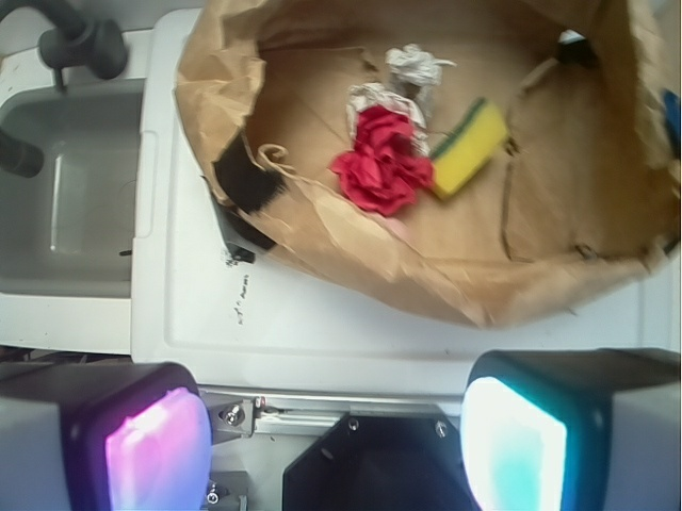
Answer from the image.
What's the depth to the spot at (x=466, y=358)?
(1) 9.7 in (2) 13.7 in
(1)
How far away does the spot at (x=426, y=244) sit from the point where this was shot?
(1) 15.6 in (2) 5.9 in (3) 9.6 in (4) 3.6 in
(3)
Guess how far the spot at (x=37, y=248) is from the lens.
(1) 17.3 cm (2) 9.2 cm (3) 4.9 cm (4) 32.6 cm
(4)
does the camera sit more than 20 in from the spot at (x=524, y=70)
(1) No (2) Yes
(1)
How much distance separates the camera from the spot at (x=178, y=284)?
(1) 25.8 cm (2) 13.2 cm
(1)
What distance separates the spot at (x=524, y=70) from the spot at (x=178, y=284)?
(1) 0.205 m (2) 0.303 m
(2)
